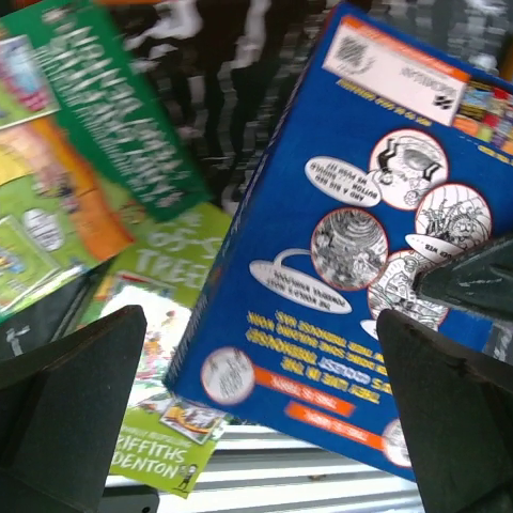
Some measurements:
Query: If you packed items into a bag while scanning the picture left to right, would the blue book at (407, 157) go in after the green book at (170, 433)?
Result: yes
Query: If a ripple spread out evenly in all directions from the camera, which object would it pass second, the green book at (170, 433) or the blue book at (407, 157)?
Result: the green book
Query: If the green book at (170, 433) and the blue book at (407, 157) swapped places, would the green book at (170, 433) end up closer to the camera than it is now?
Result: yes
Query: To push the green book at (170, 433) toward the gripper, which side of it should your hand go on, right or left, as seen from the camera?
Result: left
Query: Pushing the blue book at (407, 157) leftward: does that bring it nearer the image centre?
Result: yes
